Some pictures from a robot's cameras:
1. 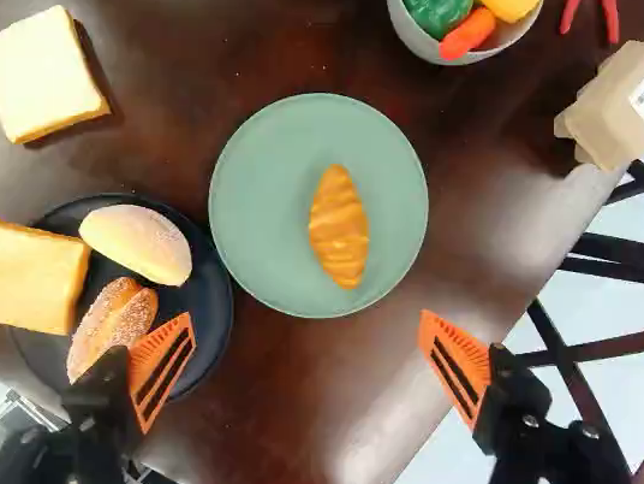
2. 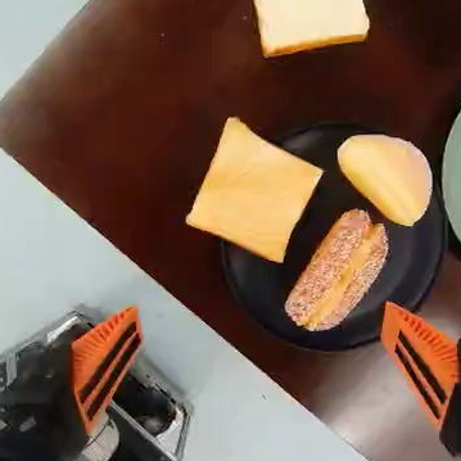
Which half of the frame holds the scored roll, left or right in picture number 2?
right
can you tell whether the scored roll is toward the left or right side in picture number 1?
left
